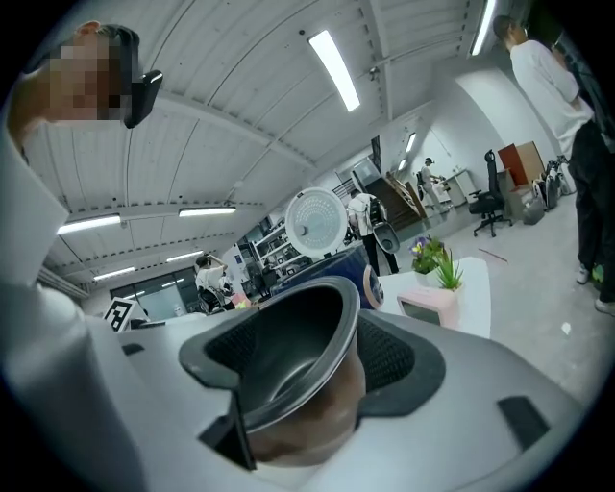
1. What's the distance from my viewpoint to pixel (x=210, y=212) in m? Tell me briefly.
The camera sees pixel (x=210, y=212) at a depth of 2.48 m.
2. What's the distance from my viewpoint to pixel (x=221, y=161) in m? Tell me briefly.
The camera sees pixel (x=221, y=161) at a depth of 1.96 m.
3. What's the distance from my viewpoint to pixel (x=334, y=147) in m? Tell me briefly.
The camera sees pixel (x=334, y=147) at a depth of 2.94 m.
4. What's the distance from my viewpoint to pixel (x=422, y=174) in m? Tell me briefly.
The camera sees pixel (x=422, y=174) at a depth of 3.08 m.
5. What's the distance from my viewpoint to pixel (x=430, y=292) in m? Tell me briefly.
The camera sees pixel (x=430, y=292) at a depth of 0.22 m.
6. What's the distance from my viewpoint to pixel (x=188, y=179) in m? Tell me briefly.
The camera sees pixel (x=188, y=179) at a depth of 1.86 m.
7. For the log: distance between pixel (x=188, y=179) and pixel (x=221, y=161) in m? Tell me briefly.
A string stretched from pixel (x=188, y=179) to pixel (x=221, y=161) would measure 0.61 m.
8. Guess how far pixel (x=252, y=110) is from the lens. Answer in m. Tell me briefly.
The distance between the lens and pixel (x=252, y=110) is 1.40 m.
